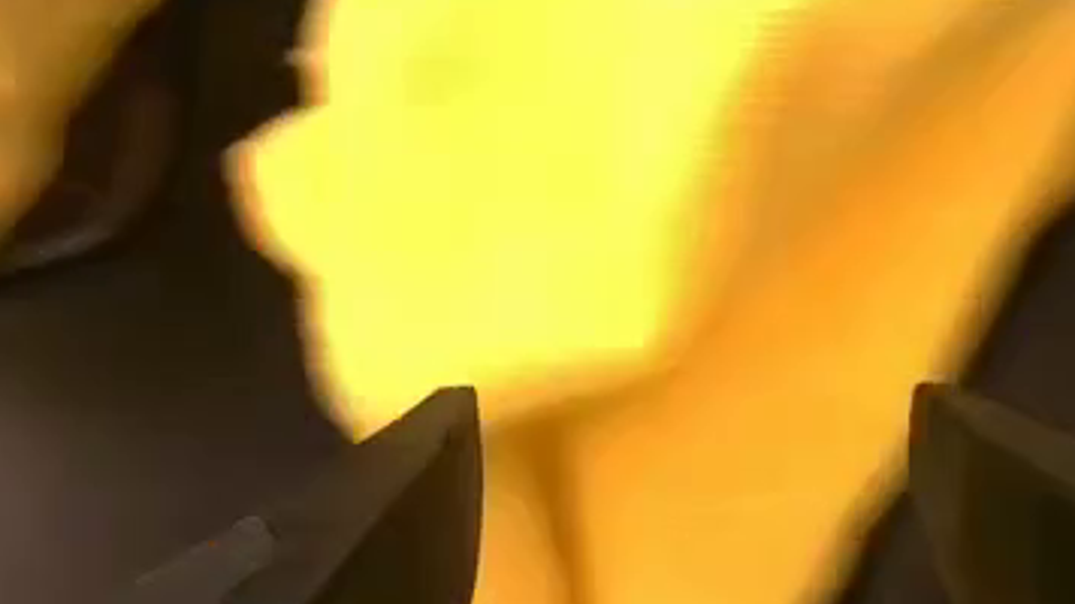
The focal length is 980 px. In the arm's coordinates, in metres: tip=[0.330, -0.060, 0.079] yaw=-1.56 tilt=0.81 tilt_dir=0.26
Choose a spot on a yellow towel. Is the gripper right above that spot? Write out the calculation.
Yellow towel: at (726, 77)
Spot straight below the gripper: (759, 543)
Error right in the picture: about 0.005 m (measured in the arm's xy plane; from this camera angle, the point appears left of the landing spot)
Error up in the picture: about 0.057 m
Picture right, in the arm's axes = (cos(yaw), sin(yaw)) = (cos(-1.56), sin(-1.56)) = (0.011, -1.000)
Picture up, in the arm's axes = (-sin(yaw), cos(yaw)) = (1.000, 0.011)
Move = error right * picture right + error up * picture up = 0.005 * (0.011, -1.000) + 0.057 * (1.000, 0.011) = (0.057, -0.004) m
Target = tip + move = (0.330, -0.060) + (0.057, -0.004) = (0.387, -0.064) m
Length of the move = sqrt(0.057^2 + (-0.004)^2) = 0.057 m
Lined up (within 0.02 m)? 0.057 >= 0.02, so no
